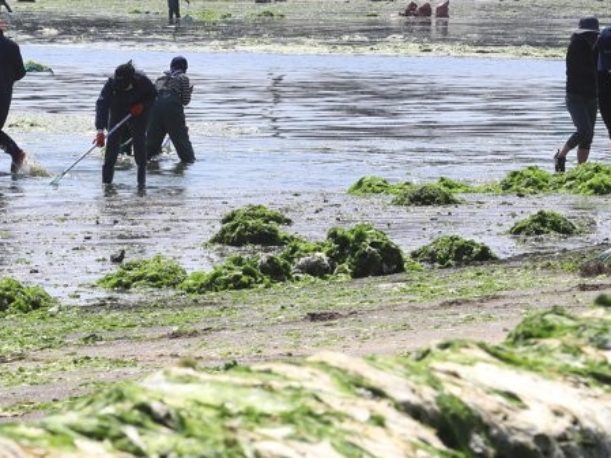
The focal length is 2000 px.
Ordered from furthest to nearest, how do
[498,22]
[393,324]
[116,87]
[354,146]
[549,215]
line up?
[498,22]
[354,146]
[116,87]
[549,215]
[393,324]

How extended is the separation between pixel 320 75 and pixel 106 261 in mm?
21553

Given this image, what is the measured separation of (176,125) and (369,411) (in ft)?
50.7

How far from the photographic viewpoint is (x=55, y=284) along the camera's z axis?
43.5 ft

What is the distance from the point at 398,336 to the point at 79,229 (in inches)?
276

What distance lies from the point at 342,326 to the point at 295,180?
9580mm

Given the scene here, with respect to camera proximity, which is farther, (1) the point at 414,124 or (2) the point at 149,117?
(1) the point at 414,124

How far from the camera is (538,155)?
22167 mm

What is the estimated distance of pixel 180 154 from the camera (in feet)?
69.8

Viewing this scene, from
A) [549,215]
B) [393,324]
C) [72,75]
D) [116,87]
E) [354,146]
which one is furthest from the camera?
[72,75]

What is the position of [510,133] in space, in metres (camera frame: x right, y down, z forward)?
(2.52, -1.17, 24.76)

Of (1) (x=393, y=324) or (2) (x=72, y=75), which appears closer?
(1) (x=393, y=324)

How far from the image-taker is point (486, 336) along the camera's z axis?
8936 mm

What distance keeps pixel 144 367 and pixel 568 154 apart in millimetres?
13474

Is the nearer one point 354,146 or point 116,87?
point 116,87

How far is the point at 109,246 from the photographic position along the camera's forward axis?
49.8 feet

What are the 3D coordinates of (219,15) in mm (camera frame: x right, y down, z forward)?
(-2650, -6602, 61754)

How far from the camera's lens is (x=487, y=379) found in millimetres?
6099

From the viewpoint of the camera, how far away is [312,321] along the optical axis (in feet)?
35.4

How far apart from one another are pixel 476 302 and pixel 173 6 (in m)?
47.4

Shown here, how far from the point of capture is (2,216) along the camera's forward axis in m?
17.0

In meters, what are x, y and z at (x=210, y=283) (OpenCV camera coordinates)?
(-0.62, 0.35, 12.96)

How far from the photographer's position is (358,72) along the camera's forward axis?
3646 centimetres
